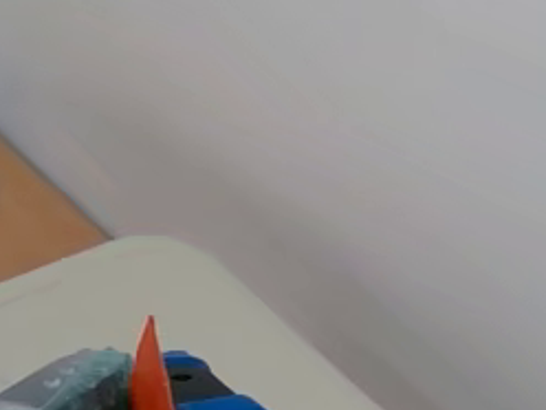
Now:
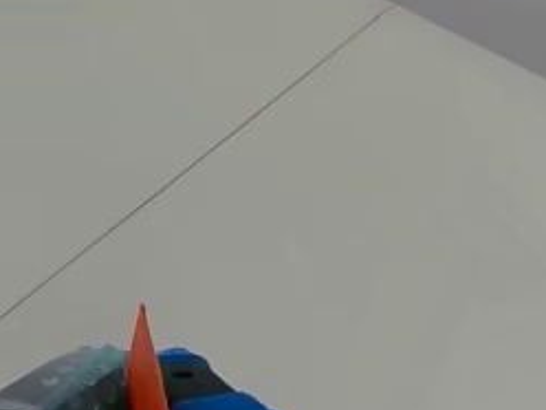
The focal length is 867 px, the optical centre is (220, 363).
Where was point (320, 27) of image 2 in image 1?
out of view
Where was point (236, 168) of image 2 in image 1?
out of view
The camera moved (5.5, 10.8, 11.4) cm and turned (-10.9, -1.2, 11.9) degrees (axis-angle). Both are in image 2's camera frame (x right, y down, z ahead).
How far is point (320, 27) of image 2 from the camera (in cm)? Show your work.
Same point in image 1: out of view, so can't triangulate
Estimated depth: about 43.7 cm
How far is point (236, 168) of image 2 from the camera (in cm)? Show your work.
Same point in image 1: out of view, so can't triangulate
Estimated depth: about 37.8 cm
